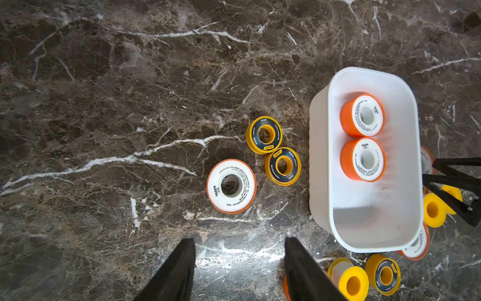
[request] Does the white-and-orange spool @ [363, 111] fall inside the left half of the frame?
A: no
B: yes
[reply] A
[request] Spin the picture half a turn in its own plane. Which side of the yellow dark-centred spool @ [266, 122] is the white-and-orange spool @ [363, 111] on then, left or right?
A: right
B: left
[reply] B
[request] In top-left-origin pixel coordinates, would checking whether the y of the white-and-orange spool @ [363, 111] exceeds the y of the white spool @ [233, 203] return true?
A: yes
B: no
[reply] B
